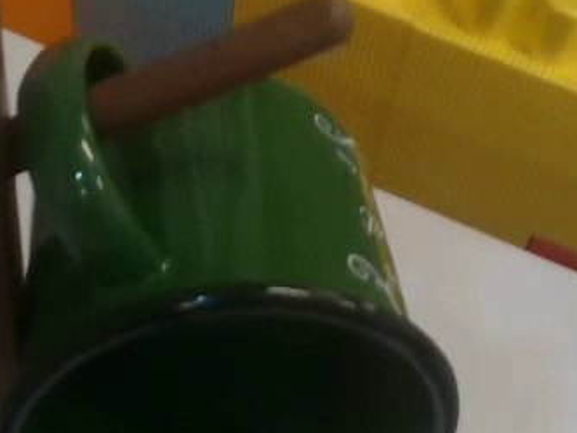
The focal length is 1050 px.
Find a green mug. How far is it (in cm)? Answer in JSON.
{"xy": [221, 346], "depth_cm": 24.8}
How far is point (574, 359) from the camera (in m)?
0.500
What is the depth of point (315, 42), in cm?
17.3
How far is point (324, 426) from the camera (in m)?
0.237
